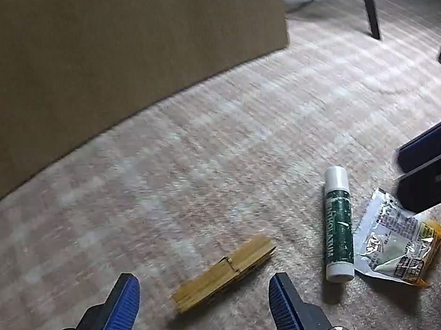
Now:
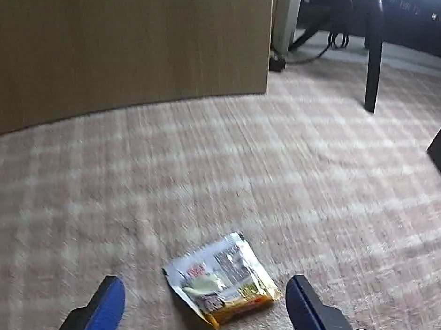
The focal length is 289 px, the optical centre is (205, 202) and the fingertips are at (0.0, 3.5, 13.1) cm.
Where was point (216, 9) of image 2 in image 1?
out of view
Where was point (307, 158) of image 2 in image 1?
[373, 96]
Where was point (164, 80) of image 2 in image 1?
[192, 57]
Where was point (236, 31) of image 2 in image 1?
out of view
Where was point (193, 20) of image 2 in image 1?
out of view
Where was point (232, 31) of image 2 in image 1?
out of view
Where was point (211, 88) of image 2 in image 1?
[241, 54]
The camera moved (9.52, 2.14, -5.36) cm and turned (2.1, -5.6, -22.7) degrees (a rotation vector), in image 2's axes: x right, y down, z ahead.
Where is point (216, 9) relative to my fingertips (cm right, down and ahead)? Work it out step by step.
In image 1: out of view, so can't triangulate
Depth ≈ 21.7 cm
Right of the camera ≈ 1.0 cm
Down from the camera ≈ -17.4 cm
From the fingertips = (right, down, depth) - fingertips = (1.0, -17.4, 21.7) - (0.0, 3.5, 13.1) = (1.0, -20.9, 8.6) cm
Is that point where the fingertips would close? no
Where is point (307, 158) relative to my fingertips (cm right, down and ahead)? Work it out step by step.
In image 1: (373, 96)
Lens distortion: too large to triangulate
Depth ≈ 24.7 cm
Right of the camera ≈ 9.2 cm
Down from the camera ≈ -3.9 cm
From the fingertips = (right, down, depth) - fingertips = (9.2, -3.9, 24.7) - (0.0, 3.5, 13.1) = (9.2, -7.4, 11.6) cm
Is that point where the fingertips would close? no
